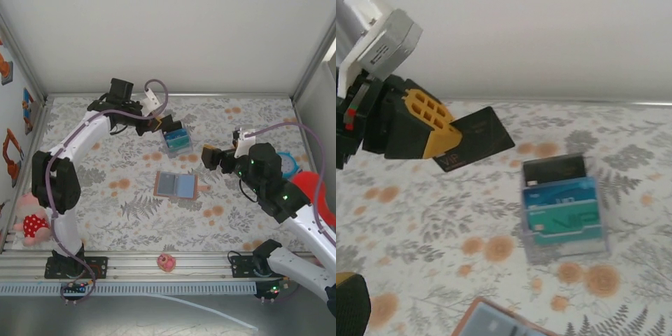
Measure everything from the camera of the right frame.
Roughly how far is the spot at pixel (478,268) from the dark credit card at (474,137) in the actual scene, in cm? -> Approximately 20.5 cm.
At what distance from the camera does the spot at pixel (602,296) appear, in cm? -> Approximately 37.6 cm.
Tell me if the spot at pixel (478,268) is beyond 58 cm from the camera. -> No.
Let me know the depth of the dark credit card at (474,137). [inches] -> Approximately 13.2 in.
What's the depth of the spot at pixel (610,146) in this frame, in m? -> Approximately 0.535 m.
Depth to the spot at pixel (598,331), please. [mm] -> Approximately 353 mm.
